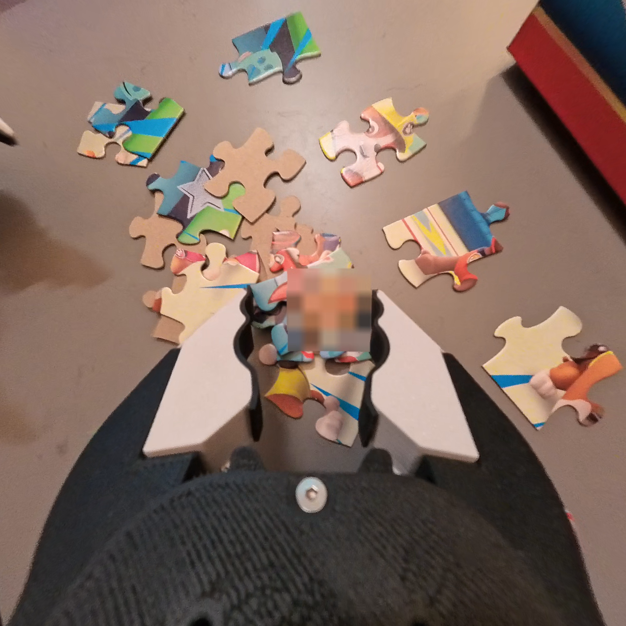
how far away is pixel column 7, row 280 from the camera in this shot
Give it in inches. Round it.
7 inches
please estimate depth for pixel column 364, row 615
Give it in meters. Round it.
0.04 meters
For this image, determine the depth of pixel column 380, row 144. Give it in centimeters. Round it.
18 centimeters
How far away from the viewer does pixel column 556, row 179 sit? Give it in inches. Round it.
6 inches
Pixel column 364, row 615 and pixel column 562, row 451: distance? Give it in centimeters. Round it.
17 centimeters
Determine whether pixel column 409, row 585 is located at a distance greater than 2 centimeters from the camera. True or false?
true
